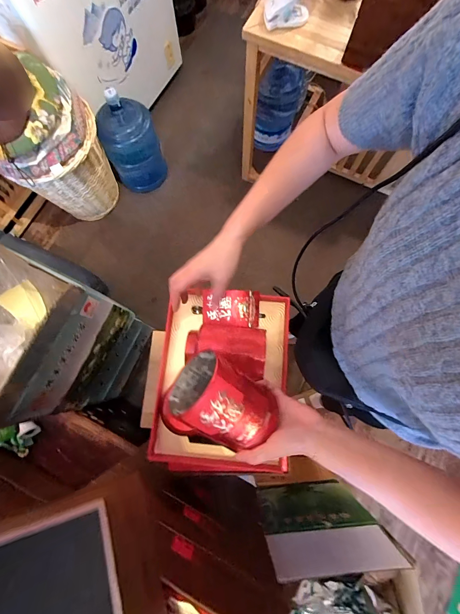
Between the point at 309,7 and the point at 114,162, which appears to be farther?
the point at 114,162

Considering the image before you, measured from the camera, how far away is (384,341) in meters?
0.271

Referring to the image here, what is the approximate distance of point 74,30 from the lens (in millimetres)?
1139

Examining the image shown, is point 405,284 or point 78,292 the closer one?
point 405,284

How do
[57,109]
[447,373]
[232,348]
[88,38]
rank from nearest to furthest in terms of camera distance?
[447,373] → [232,348] → [57,109] → [88,38]

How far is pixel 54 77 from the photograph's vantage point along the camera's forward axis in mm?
1057

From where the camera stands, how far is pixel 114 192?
1.475 metres

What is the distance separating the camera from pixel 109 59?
130.5 cm

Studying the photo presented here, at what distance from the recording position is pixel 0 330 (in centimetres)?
55.5

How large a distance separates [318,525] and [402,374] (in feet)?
2.088

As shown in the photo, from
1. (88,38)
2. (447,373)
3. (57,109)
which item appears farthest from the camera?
(88,38)

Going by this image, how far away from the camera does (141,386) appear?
4.122 ft

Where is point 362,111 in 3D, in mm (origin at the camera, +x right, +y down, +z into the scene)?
(139, -205, 299)

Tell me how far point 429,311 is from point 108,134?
1.425m

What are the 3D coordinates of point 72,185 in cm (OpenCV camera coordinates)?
(-67.2, -52.1, 121.9)

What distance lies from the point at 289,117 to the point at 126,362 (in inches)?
54.52

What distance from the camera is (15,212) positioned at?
4.797 feet

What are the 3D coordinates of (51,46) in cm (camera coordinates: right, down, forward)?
(-71.6, -104.3, 114.1)

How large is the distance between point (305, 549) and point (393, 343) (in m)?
0.590

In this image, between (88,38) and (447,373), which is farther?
(88,38)

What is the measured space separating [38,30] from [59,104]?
13.38 inches

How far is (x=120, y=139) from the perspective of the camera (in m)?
1.245

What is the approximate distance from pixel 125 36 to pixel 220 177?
0.744m
